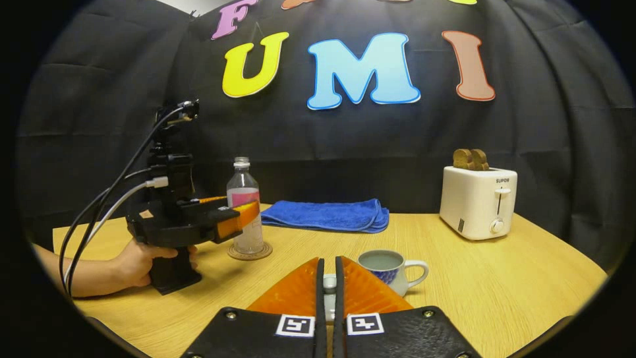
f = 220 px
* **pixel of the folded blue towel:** [330, 214]
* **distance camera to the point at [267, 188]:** 0.71m
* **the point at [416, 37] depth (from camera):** 0.48m
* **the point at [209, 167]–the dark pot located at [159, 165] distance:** not in this picture
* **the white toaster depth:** 0.32m
